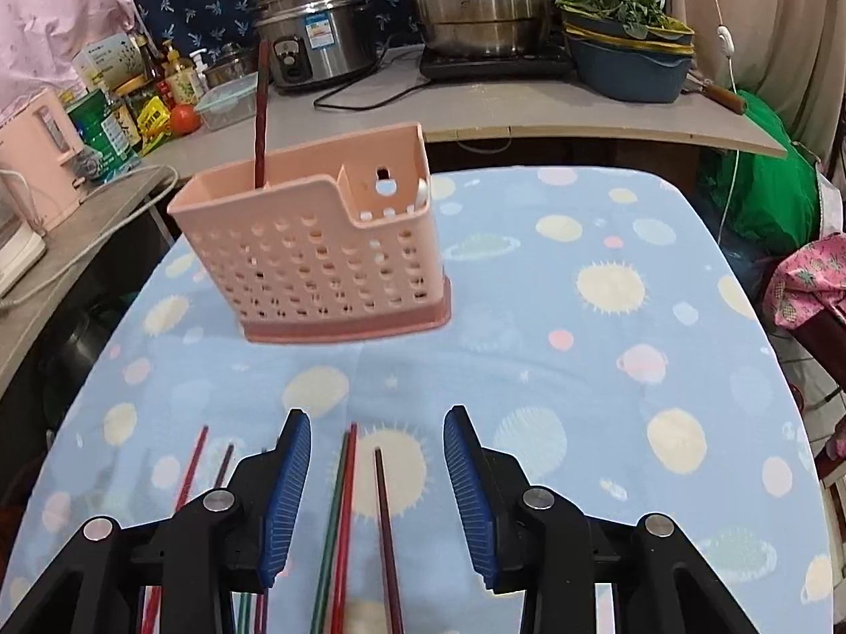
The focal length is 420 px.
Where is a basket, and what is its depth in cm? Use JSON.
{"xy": [327, 253], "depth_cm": 28.1}
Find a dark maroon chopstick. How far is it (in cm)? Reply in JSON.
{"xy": [394, 587], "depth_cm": 20.1}
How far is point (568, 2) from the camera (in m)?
0.500
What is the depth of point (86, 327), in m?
0.589
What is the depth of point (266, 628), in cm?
19.4
